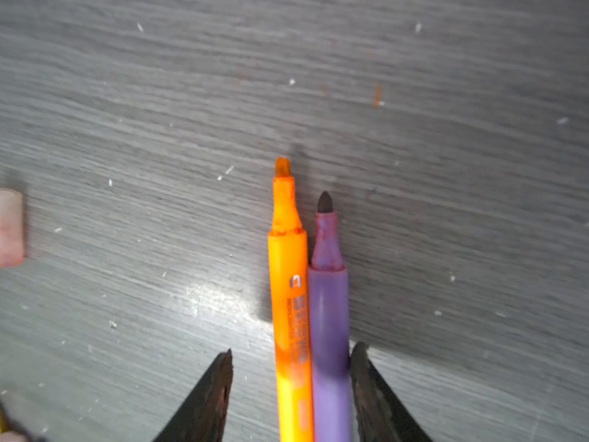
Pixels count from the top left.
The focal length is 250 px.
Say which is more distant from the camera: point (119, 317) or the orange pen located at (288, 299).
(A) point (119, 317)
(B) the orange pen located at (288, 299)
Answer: (A) point (119, 317)
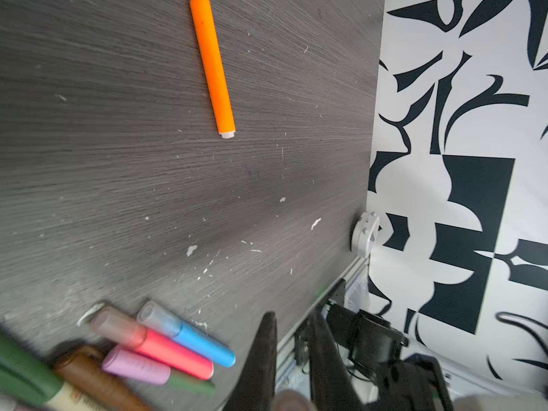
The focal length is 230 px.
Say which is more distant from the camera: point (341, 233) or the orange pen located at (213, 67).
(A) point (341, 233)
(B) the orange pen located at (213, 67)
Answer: (A) point (341, 233)
